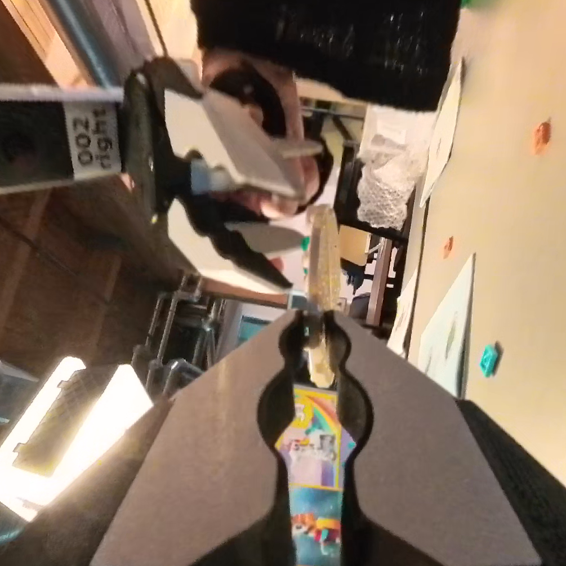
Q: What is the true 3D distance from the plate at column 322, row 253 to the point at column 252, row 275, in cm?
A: They're about 5.9 cm apart.
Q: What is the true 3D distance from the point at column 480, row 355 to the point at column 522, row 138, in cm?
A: They're about 14.5 cm apart.
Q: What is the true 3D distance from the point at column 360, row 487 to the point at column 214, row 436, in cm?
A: They're about 3.0 cm apart.
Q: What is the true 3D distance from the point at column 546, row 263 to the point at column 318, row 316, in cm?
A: They're about 15.0 cm apart.
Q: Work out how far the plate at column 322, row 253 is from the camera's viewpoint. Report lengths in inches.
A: 5.5 in from the camera.
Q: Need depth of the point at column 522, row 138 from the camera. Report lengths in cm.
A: Somewhere near 30.7 cm.
